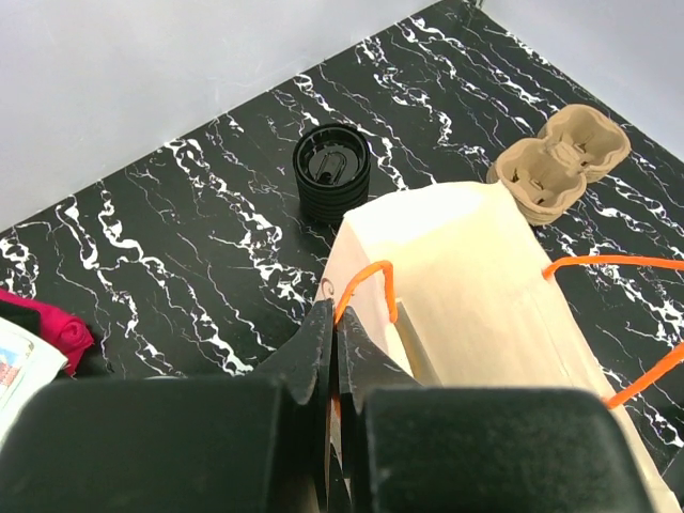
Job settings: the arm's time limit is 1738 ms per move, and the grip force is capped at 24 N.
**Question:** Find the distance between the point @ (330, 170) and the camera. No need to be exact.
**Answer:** I'd say 49 cm.

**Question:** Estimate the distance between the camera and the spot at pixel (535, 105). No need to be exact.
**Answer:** 67 cm or so.

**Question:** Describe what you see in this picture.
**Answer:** A dark gripper holds the orange handle of a cream-coloured paper bag over a black marbled surface, with a stack of black lids, brown molded carriers and some red and white items nearby.

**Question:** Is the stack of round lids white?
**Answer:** No, it is black.

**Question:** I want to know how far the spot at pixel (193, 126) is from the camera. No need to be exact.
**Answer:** Roughly 59 cm.

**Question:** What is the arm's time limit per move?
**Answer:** 1738 ms

